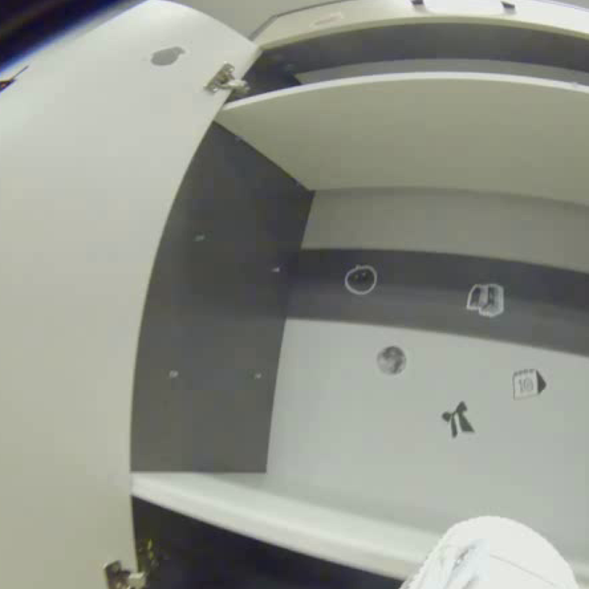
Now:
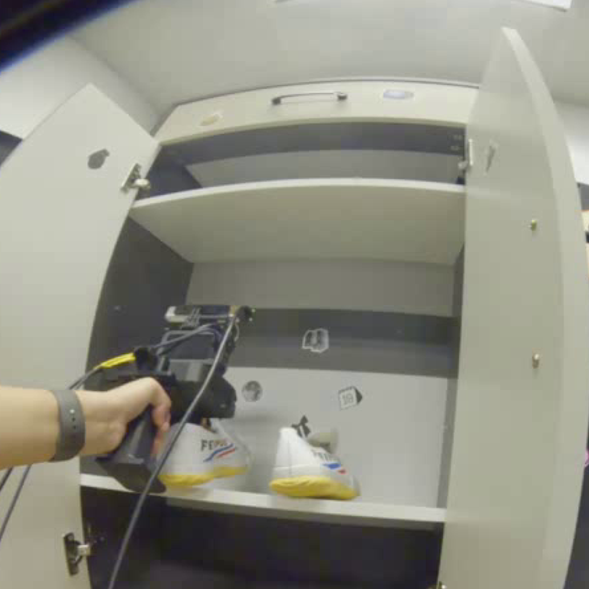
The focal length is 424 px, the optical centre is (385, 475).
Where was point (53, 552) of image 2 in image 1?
[94, 584]
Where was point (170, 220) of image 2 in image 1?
[281, 130]
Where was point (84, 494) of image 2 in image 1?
[137, 507]
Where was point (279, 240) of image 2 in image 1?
[437, 162]
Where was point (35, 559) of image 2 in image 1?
out of view
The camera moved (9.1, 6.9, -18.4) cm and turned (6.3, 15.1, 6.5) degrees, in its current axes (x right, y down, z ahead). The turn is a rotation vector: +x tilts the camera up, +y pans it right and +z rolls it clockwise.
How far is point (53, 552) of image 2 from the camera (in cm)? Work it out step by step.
Match in image 1: (94, 584)
Lens distortion: too large to triangulate
Estimated depth: about 39.6 cm
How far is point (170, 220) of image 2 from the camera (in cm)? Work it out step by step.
Match in image 1: (281, 130)
Lens distortion: too large to triangulate
Estimated depth: about 48.3 cm
